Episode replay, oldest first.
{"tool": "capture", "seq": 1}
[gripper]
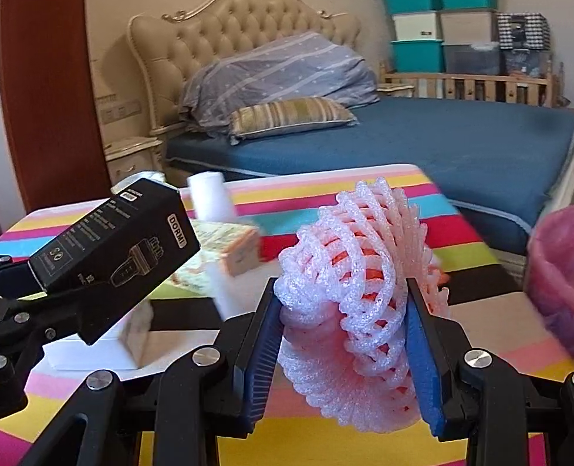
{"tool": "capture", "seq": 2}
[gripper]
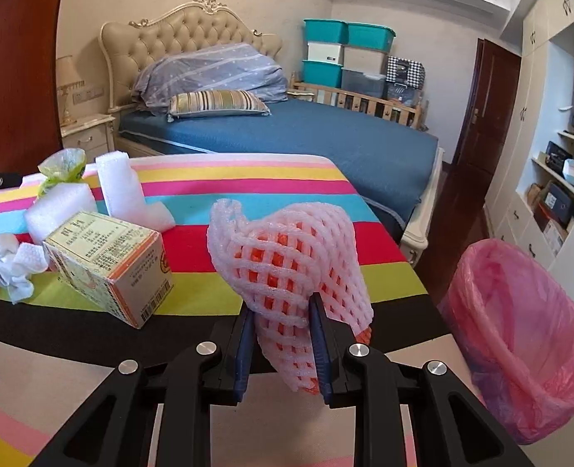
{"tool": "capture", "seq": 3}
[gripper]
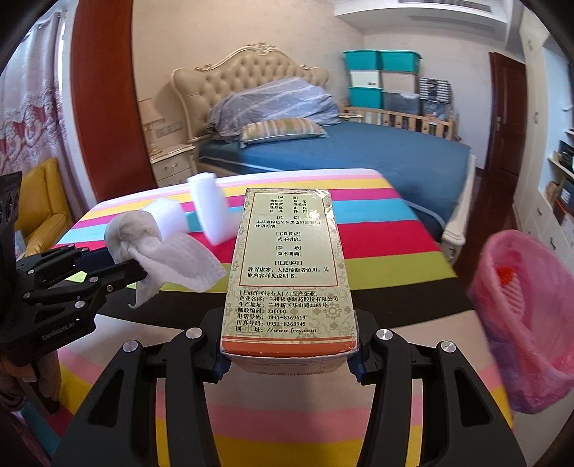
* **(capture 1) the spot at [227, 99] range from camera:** 5.9 ft
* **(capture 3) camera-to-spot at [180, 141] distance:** 5.6 ft
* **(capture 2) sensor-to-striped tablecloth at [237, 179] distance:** 1.1 ft
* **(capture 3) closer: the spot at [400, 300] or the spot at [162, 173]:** the spot at [400, 300]
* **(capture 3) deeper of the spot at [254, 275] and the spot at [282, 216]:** the spot at [282, 216]
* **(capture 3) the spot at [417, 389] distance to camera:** 0.4 ft
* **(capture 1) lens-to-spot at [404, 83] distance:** 10.9 ft
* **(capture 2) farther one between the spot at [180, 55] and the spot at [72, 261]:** the spot at [180, 55]
